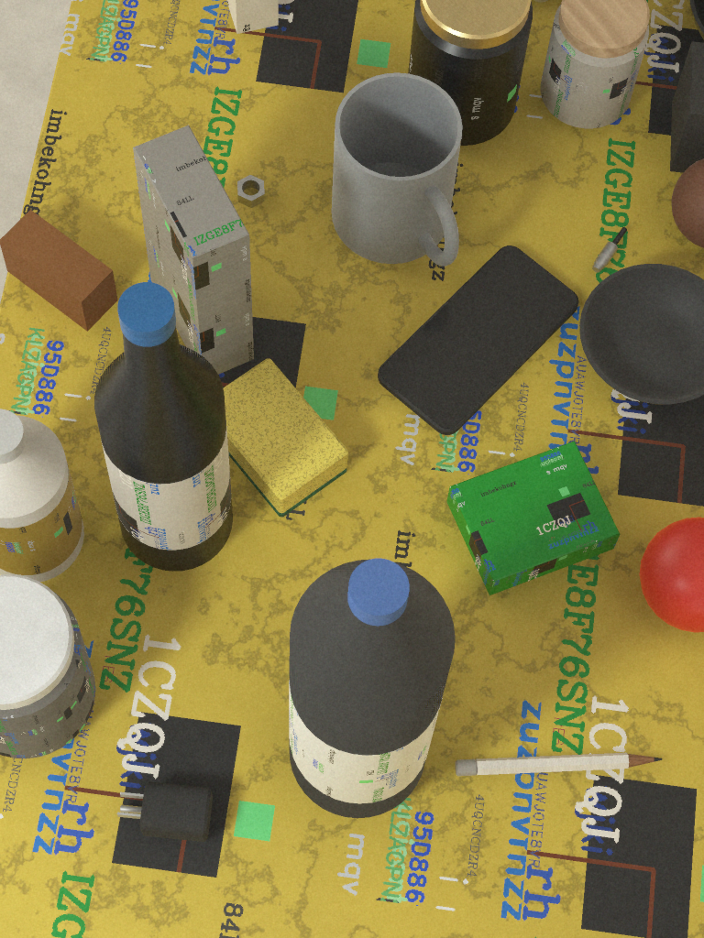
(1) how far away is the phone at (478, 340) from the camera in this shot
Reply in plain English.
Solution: About 1.33 meters from the camera.
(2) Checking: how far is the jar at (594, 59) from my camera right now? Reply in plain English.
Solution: The depth is 1.33 meters.
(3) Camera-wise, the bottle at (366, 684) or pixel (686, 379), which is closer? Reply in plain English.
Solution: It looks like the bottle at (366, 684) is nearer.
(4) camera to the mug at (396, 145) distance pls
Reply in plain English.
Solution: About 1.37 meters.
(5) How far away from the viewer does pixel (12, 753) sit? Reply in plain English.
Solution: That's 1.19 meters.
